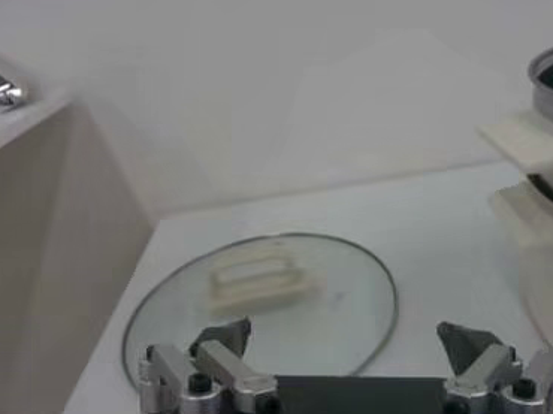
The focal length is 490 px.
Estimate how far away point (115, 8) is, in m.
0.608
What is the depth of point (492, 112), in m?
0.698
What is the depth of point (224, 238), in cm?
64.9
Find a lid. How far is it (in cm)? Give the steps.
Position in the image: (299, 281)
Edges: (135, 313), (397, 300)
Span in pixels = √((397 − 135)² + (313 − 300)²) = 262 px
Actual span ≈ 28.0 cm
Distance = focal length × actual span / span in pixels = 490 × 28.0 / 262 = 52.4 cm
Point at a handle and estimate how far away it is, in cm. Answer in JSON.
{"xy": [547, 151], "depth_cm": 29.3}
